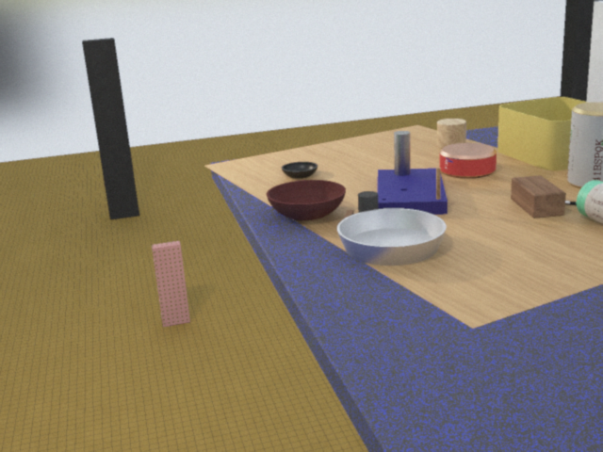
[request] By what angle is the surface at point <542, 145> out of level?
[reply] Approximately 90 deg
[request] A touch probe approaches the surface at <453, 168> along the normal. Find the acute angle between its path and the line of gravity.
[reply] Approximately 90 deg
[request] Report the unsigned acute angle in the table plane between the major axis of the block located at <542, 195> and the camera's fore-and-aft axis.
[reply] Approximately 5 deg
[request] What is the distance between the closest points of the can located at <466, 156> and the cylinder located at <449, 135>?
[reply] Approximately 88 millimetres
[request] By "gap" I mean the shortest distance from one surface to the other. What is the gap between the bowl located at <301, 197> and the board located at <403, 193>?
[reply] Approximately 43 millimetres
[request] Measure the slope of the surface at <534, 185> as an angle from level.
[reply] Approximately 0 deg
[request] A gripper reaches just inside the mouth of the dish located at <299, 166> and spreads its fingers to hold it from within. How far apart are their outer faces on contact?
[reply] Approximately 52 millimetres
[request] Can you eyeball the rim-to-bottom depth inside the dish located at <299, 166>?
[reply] Approximately 12 millimetres
